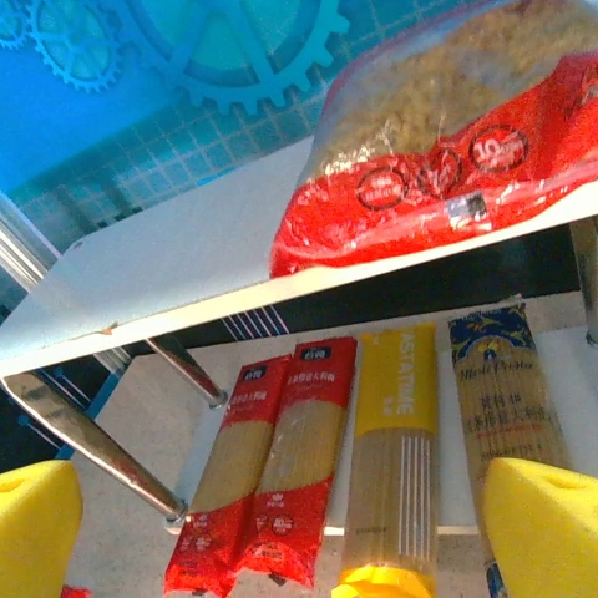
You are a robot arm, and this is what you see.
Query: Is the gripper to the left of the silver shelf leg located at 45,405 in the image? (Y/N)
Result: N
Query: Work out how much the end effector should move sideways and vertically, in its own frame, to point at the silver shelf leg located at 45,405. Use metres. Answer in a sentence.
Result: To line the gripper up with the silver shelf leg located at 45,405 in its own frame, it should move 0.214 m to the left and 0.211 m down.
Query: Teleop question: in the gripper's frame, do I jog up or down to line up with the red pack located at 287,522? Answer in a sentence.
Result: In the gripper's own frame, the vertical direction toward the red pack located at 287,522 is down.
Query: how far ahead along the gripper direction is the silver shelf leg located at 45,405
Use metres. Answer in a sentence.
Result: The approach-axis offset between the TCP and the silver shelf leg located at 45,405 is 0.292 m.
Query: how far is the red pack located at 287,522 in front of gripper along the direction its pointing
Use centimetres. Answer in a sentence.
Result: The fingertips would come level with the red pack located at 287,522 after a forward move of 24.1 cm.
